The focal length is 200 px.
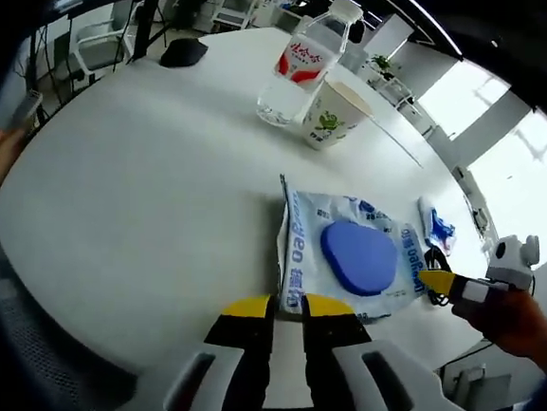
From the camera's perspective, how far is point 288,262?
0.459 feet

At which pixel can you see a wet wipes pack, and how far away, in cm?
[355, 257], 16.4 cm

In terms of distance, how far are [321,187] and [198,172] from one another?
128mm

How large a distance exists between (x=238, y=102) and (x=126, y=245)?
0.675 ft

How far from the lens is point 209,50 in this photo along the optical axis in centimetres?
28.4

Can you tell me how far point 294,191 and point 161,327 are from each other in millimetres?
150

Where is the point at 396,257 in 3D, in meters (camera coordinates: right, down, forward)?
(0.135, 0.058, 0.186)

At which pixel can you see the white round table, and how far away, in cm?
(140,200), 12.3 cm

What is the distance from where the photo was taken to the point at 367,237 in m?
0.18

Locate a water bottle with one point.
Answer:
(301, 63)

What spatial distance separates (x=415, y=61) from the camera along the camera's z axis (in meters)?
3.35

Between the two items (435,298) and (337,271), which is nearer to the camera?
(337,271)

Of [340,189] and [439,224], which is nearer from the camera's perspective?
[340,189]

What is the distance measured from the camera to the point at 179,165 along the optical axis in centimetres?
15.1

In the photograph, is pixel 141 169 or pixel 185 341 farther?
pixel 141 169

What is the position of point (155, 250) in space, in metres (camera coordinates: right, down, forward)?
(-0.077, 0.029, 0.113)

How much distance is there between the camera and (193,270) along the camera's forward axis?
0.12m

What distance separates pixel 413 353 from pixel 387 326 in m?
0.08

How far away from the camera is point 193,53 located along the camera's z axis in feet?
0.71

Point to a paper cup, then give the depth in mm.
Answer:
(335, 115), 198 mm

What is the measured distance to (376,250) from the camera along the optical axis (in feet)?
0.59
